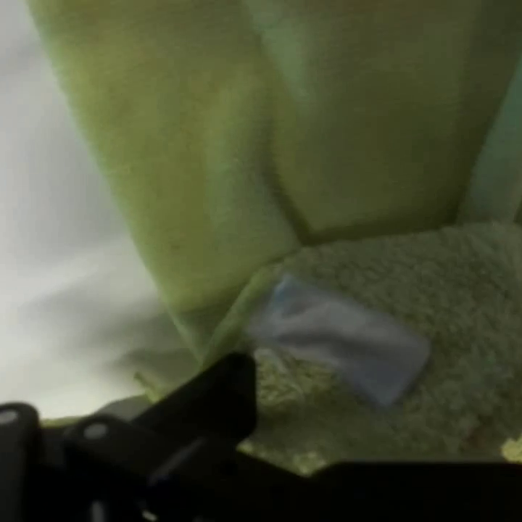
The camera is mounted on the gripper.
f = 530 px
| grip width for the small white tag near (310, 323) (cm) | 1.7 |
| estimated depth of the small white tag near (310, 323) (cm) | 13.2 |
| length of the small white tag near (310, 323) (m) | 0.040 |
